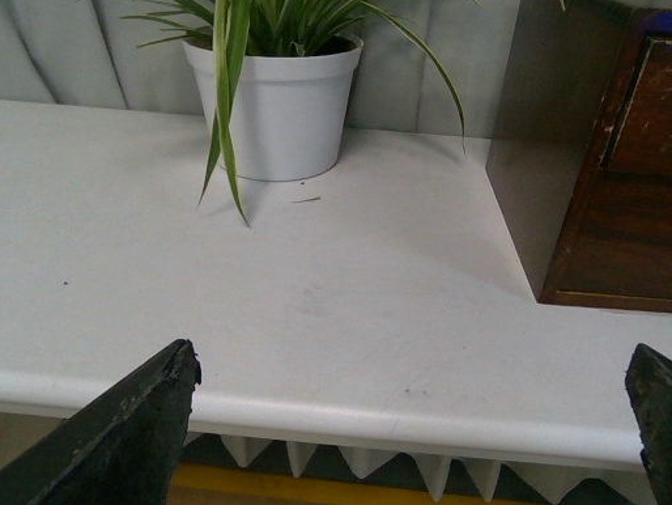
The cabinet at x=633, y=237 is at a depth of 36 centimetres.
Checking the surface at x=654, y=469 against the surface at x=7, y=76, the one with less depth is the surface at x=654, y=469.
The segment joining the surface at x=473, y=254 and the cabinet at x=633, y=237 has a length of 14 centimetres.
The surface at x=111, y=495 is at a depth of 7 centimetres.
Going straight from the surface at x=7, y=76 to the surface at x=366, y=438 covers 75 centimetres.
